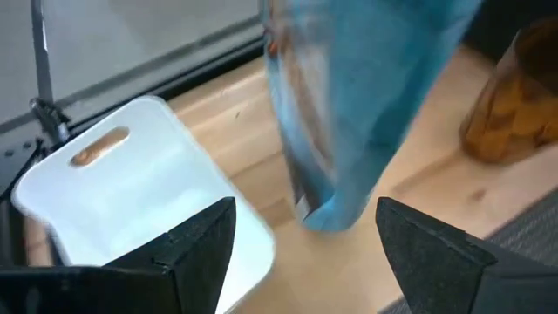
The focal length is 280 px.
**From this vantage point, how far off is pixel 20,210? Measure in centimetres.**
29.9

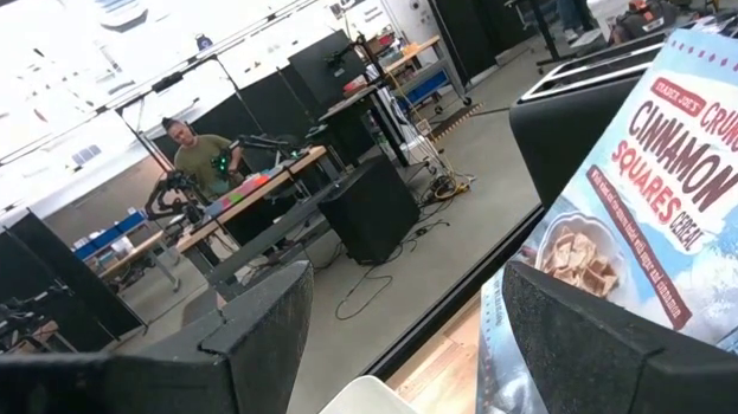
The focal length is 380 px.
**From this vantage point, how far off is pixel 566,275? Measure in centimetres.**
28.5

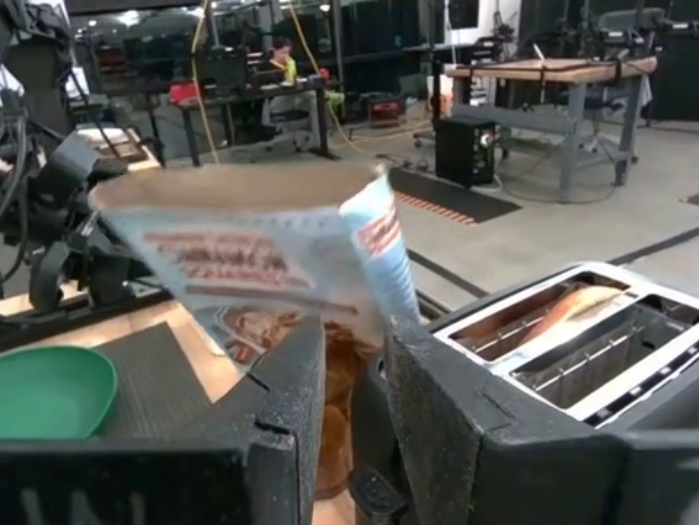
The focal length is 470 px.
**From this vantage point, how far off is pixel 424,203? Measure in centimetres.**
325.0

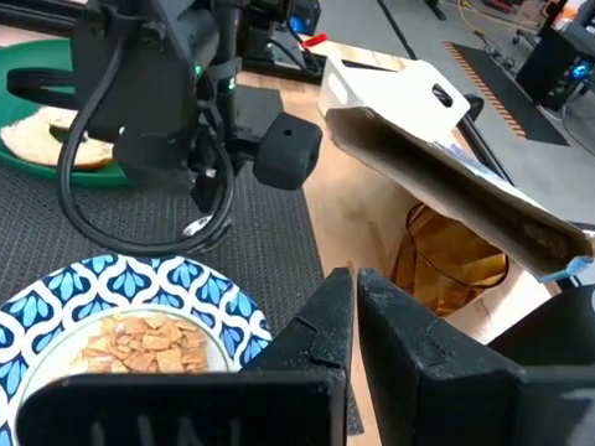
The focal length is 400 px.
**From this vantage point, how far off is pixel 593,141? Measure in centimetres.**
284.2

